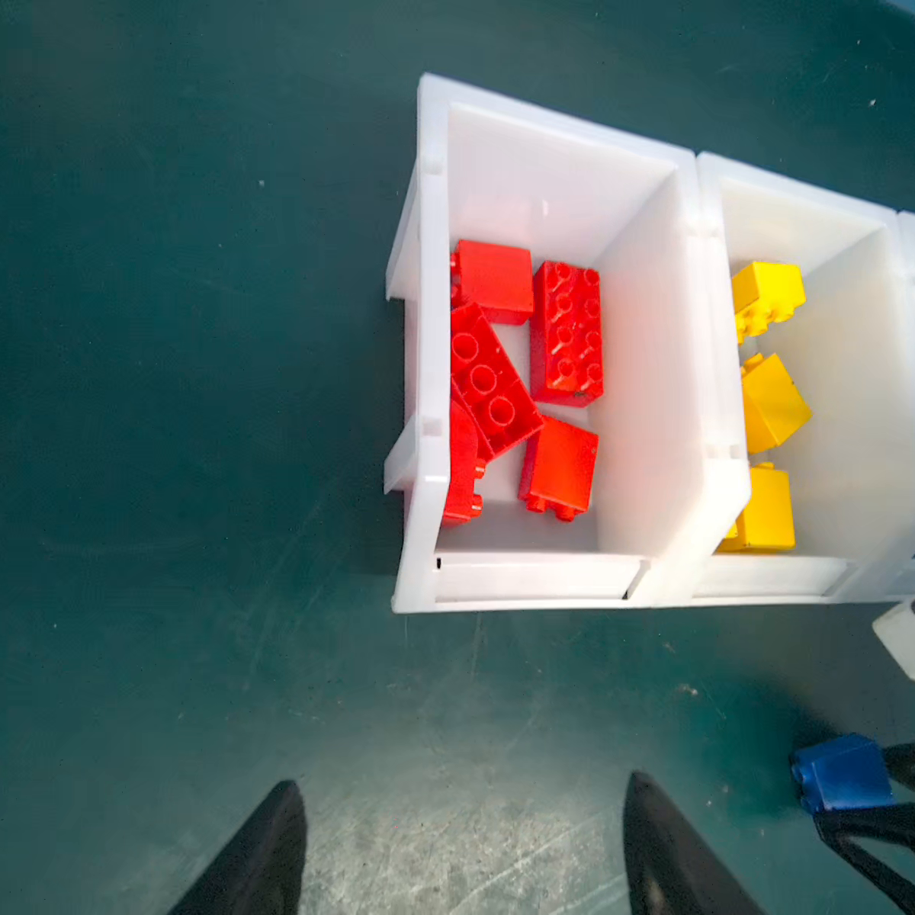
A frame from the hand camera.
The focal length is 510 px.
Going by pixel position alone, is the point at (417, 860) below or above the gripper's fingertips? In the frame, the point at (417, 860) is below the gripper's fingertips.
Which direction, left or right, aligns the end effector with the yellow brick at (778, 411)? Right, I think.
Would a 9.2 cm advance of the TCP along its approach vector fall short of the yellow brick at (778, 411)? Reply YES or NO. YES
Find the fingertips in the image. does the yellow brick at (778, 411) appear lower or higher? In the image, the yellow brick at (778, 411) appears higher than the fingertips.
